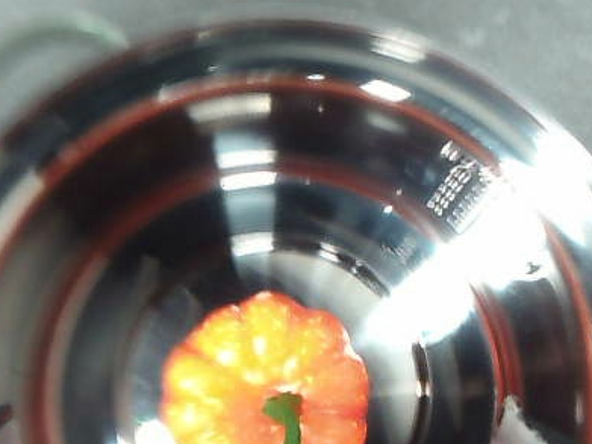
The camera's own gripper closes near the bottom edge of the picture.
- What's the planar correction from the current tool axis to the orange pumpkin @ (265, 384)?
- 0.3 centimeters to the right; 3.9 centimeters down
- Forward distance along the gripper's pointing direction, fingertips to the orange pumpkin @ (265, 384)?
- 8.5 centimeters
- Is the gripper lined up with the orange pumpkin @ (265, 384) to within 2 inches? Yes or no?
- yes
